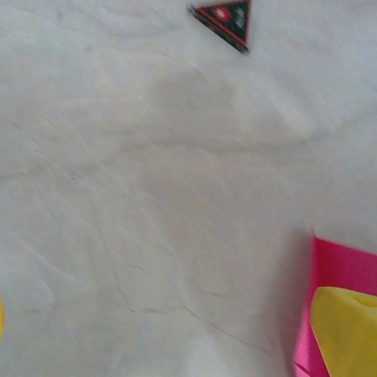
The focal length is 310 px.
L/R of the triangle located at x=224, y=19 w.r.t. gripper:
Right.
distance camera to the plane located at x=350, y=267:
22.2 cm.
TCP lateral offset to the plane located at x=350, y=267:
Right 14.3 cm.
Up/down to aim the jaws at the triangle located at x=224, y=19 (camera frame):
Up.
end effector approach offset of the triangle located at x=224, y=19:
24.9 cm.
